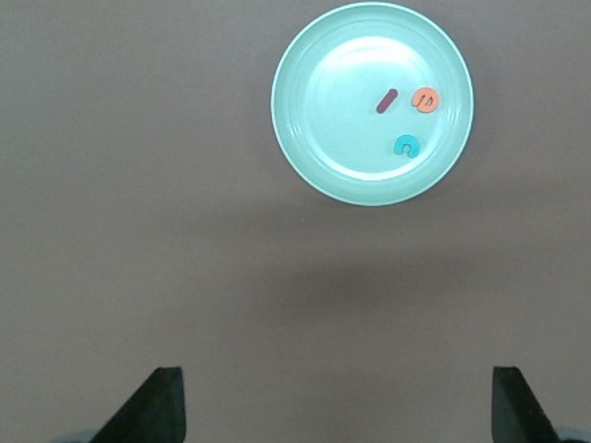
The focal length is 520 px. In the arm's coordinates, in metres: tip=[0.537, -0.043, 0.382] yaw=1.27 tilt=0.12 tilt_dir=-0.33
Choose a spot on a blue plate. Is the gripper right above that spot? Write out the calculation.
Blue plate: pixel (364, 50)
Spot straight below the gripper: (364, 165)
Error right in the image ≈ 0.003 m
Error up in the image ≈ 0.115 m
Image right, in the arm's axes = (cos(yaw), sin(yaw)) = (cos(1.27), sin(1.27)) = (0.296, 0.955)
Image up, in the arm's axes = (-sin(yaw), cos(yaw)) = (-0.955, 0.296)
Move = error right · image right + error up · image up = 0.003 · (0.296, 0.955) + 0.115 · (-0.955, 0.296) = (-0.109, 0.037) m
Target = tip + move = (0.537, -0.043) + (-0.109, 0.037) = (0.428, -0.006) m
Length of the move = √((-0.109)² + 0.037²) = 0.115 m
Lined up (within 0.02 m)? 0.115 ≥ 0.02, so no
